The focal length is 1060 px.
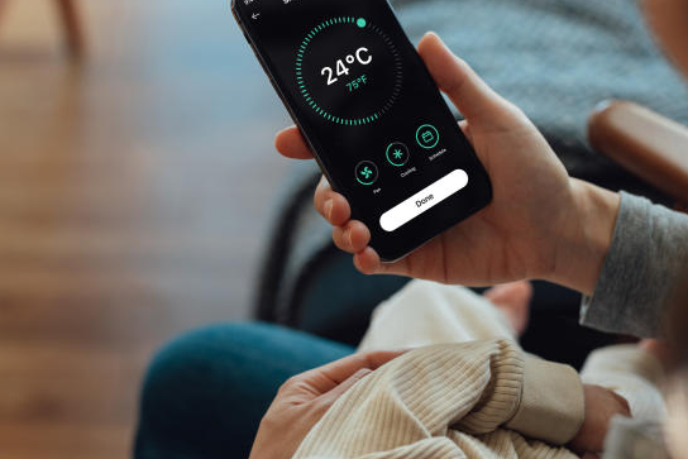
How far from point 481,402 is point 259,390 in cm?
25

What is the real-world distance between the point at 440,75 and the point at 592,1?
1.50 ft

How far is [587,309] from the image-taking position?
0.75 meters

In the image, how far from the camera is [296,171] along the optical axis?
3.54 ft

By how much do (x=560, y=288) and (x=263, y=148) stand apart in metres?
0.95

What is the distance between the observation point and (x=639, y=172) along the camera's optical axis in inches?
33.1

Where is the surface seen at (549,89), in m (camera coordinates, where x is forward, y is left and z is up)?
(1.00, -0.19, 0.13)

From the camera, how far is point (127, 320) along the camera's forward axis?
5.05 feet

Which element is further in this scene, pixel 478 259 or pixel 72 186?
pixel 72 186

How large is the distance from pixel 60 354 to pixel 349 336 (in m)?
0.67

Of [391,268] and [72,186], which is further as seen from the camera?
[72,186]

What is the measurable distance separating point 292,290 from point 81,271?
652 mm

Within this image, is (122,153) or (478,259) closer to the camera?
(478,259)

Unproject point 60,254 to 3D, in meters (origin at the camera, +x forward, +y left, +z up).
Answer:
(1.62, 0.44, -0.04)

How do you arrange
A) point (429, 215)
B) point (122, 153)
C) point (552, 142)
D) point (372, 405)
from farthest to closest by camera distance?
point (122, 153) > point (552, 142) > point (429, 215) > point (372, 405)

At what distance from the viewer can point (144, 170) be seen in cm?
174

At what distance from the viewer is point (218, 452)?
0.85 meters

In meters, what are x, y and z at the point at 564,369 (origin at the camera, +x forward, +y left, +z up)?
(0.70, -0.15, -0.09)

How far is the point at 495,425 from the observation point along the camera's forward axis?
0.65 meters

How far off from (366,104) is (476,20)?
17.2 inches

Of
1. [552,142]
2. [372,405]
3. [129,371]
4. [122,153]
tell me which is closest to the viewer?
[372,405]

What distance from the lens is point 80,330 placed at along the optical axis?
1.53 metres

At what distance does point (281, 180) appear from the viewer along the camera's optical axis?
171cm
